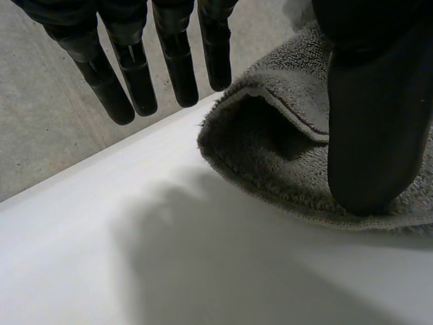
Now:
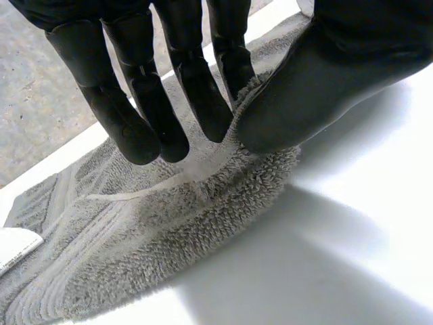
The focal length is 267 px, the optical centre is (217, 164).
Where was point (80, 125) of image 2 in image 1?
[44, 171]
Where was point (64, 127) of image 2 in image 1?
[23, 172]
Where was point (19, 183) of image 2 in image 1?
out of view
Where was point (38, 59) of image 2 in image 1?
[7, 94]
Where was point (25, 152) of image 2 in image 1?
out of view
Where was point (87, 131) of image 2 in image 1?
[50, 179]
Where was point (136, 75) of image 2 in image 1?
moved
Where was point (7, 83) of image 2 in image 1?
out of view
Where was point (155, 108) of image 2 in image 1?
moved
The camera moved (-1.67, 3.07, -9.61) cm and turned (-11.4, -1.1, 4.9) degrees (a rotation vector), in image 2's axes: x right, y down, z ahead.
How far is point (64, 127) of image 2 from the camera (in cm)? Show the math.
Same point in image 1: (23, 172)
Lens distortion: small
Without the rotation = (23, 172) rotated by (11.4, 1.1, -4.9) degrees = (28, 135)
Shift in x = 28 − 64 = -36 px
Pixels from centre = 28 − 217 = -189 px
Depth = (focal length × move right − pixels from centre × move ahead) / shift = (267 × (-1.67) − (-189) × (-9.61)) / (-36) = (-445.89 − 1816.29) / (-36) = -2262.18 / (-36) = 62.8 cm
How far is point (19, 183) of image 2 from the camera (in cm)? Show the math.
Same point in image 1: out of view, so can't triangulate
Estimated depth ≈ 55.5 cm
